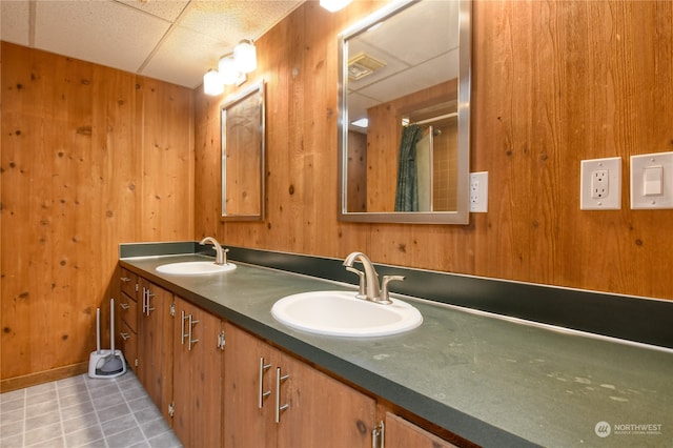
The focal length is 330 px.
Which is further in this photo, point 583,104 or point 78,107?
point 78,107

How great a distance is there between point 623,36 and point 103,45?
8.74 feet

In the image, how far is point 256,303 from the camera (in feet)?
3.72

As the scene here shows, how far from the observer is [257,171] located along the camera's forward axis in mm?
2051

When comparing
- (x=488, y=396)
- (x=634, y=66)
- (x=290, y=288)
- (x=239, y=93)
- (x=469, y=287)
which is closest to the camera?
(x=488, y=396)

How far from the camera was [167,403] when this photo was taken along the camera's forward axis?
5.26 ft

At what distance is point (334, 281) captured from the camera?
149cm

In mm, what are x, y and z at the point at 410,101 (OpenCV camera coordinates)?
(285, -470, 1255)

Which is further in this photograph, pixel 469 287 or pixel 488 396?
pixel 469 287

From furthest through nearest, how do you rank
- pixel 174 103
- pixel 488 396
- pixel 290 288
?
pixel 174 103 > pixel 290 288 > pixel 488 396

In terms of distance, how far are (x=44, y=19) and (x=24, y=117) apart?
663 millimetres

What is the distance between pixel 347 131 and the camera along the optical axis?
1475 millimetres

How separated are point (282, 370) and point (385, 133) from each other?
98 centimetres

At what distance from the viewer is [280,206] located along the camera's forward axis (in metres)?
1.86

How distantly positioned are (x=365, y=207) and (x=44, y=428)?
2.02 metres

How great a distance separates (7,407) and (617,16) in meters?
3.23

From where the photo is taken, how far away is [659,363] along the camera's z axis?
0.65m

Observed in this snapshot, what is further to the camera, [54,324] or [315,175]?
[54,324]

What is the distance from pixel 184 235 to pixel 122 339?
886 mm

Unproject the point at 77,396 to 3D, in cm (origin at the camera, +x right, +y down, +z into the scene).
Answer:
(-161, 107, 203)

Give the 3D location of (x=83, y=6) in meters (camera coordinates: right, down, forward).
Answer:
(-1.34, -1.15, 1.74)

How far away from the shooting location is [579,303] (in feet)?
2.68

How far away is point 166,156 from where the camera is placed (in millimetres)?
2699
